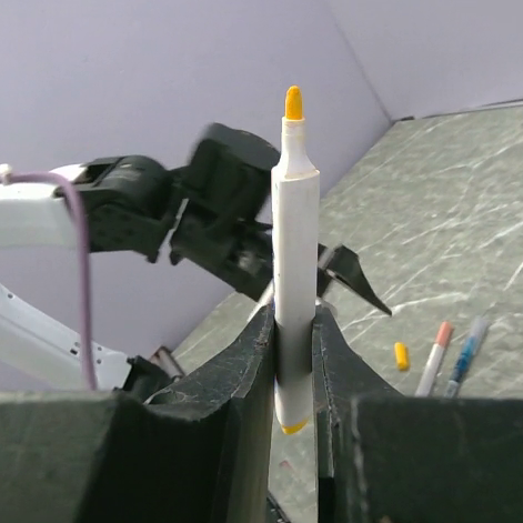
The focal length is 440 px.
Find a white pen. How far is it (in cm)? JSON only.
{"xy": [295, 177], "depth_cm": 10.6}
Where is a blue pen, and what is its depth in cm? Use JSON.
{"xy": [481, 324], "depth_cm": 46.7}
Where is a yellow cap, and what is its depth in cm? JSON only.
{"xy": [293, 102], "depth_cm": 10.0}
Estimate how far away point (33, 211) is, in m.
0.346
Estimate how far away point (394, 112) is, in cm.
102.1
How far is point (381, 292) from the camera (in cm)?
60.7
